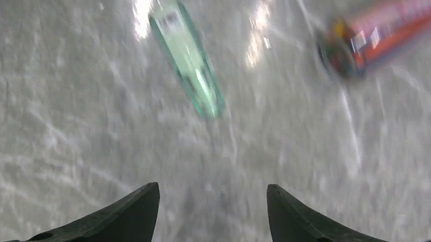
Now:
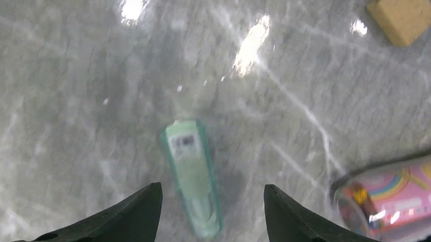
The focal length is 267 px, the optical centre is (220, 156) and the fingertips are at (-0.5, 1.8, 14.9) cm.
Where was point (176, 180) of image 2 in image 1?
[173, 62]
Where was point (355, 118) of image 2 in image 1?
out of view
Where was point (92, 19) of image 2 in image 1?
out of view
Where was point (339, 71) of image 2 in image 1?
out of view
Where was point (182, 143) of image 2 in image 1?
[168, 20]
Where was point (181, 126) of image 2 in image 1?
[165, 8]
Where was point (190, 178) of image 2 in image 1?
[183, 57]
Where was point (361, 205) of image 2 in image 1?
[342, 36]
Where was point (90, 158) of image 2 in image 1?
[100, 62]
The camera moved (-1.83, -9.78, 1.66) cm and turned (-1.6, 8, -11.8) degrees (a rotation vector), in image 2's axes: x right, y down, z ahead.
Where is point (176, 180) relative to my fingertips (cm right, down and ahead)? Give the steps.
Same point in image 1: (173, 62)
Lens distortion: small
Without the rotation = (173, 62) rotated by (1.6, -8, 11.8) degrees = (155, 39)
Disparity in y = 39 − 180 = -141 px
Pixels from centre = 39 − 156 = -117 px
Depth = (focal length × move down − pixels from centre × move ahead) ÷ disparity = (267 × (-9.78) − (-117) × 1.66) ÷ (-141) = (-2611.26 − (-194.22)) ÷ (-141) = -2417.04 ÷ (-141) = 17.1 cm
Right of the camera = (x − centre x) × depth ÷ focal length = (176 − 220) × 17.1 ÷ 267 = -2.8 cm
Down from the camera = (y − centre y) × depth ÷ focal length = (180 − 156) × 17.1 ÷ 267 = 1.5 cm
Offset = (right, down, depth) − fingertips = (-2.8, 1.5, 17.1) − (-0.5, 1.8, 14.9) = (-2.3, -0.3, 2.2) cm
Between the fingers? no
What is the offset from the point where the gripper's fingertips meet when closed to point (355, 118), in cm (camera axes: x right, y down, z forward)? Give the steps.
Same point in image 1: out of view, so can't triangulate
Depth by eye ≈ 17.8 cm
Right of the camera = (x − centre x) × depth ÷ focal length = (355 − 220) × 17.8 ÷ 267 = 9.0 cm
Down from the camera = (y − centre y) × depth ÷ focal length = (118 − 156) × 17.8 ÷ 267 = -2.5 cm
Offset = (right, down, depth) − fingertips = (9.0, -2.5, 17.8) − (-0.5, 1.8, 14.9) = (9.5, -4.3, 2.9) cm
Between the fingers? no
